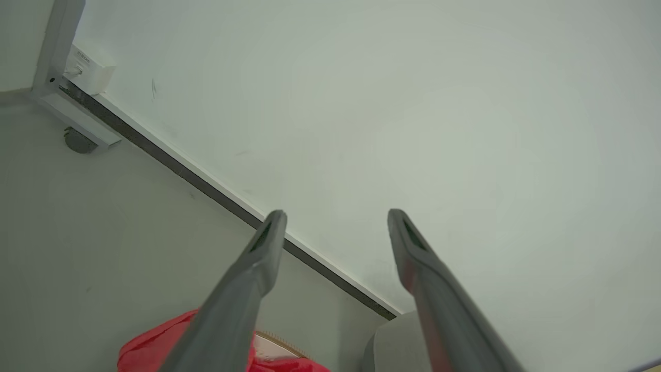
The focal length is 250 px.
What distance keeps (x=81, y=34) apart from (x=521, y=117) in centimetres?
107.2

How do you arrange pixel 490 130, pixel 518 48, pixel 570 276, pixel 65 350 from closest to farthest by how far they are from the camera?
pixel 65 350, pixel 518 48, pixel 490 130, pixel 570 276

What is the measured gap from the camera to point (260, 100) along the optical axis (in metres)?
0.62

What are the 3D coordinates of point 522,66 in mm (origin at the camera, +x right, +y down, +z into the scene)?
(426, -295, 542)

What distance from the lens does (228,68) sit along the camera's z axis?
0.58 m

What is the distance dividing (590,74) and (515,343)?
103.6cm

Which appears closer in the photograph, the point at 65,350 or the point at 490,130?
the point at 65,350

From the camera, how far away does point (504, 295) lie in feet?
2.98

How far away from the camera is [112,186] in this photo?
1.868ft

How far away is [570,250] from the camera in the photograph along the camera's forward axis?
0.79 m

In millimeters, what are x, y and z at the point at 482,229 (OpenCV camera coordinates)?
(465, 95, 768)

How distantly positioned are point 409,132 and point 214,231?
58.9cm

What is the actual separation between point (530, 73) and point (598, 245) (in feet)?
2.09

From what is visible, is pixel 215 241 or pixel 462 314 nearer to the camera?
pixel 462 314

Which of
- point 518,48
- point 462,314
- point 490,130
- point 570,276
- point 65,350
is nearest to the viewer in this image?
point 462,314

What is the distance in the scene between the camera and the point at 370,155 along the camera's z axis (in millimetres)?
672

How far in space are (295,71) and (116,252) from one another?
0.55 meters

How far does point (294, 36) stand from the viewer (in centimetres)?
54.3

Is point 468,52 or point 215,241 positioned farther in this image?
point 215,241

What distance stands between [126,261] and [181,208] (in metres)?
0.20

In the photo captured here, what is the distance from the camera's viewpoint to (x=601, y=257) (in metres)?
0.79

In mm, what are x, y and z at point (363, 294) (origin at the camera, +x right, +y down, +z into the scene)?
(118, 361, 939)

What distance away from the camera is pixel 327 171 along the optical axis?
703 millimetres
